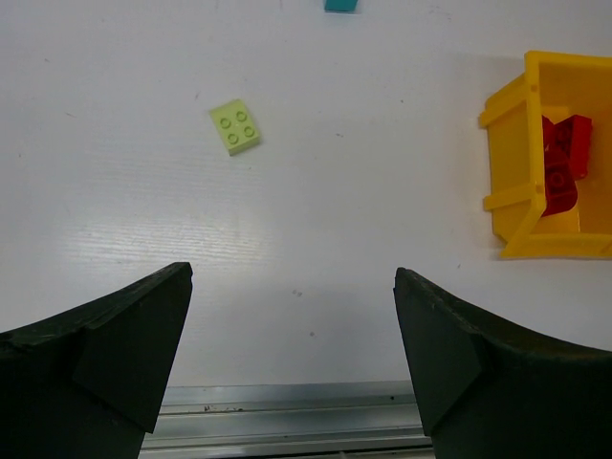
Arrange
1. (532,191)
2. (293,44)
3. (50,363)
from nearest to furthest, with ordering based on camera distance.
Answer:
(50,363), (532,191), (293,44)

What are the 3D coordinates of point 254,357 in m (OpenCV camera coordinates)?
(-0.047, 0.114, 0.343)

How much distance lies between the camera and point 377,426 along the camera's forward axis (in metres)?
0.356

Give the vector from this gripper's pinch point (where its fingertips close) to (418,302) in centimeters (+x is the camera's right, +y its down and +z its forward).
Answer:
(4.1, 0.5, -3.2)

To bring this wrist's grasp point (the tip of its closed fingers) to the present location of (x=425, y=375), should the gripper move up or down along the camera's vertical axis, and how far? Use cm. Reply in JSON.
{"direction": "down", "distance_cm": 2.5}

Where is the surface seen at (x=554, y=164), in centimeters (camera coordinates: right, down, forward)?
(23.4, -6.4, 35.0)

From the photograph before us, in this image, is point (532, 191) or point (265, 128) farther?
point (265, 128)

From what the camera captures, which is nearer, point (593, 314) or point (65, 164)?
point (65, 164)

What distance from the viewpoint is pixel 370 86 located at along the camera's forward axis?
38.4 centimetres

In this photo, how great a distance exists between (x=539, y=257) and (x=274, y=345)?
286 millimetres

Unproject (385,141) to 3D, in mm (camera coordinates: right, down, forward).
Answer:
(81, -93, 379)

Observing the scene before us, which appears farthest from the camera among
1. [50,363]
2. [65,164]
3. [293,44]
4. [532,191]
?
[293,44]

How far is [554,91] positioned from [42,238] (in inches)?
19.92

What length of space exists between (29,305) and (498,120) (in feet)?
1.533

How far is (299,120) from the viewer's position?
0.371 metres

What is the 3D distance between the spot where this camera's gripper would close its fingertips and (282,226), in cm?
21.0

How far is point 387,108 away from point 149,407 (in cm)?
35.0

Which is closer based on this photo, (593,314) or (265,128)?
(265,128)

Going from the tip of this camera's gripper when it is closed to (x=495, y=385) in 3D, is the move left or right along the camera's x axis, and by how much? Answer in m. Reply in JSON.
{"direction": "right", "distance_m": 0.042}

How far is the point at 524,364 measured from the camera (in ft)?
0.198

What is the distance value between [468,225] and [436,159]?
7.5cm

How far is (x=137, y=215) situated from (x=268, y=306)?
0.480 feet

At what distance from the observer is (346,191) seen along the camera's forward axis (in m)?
0.369

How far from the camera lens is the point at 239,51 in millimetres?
371

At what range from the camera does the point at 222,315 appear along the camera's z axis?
343mm

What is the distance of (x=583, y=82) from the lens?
0.355 m

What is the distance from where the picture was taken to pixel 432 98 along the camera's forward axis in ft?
1.282
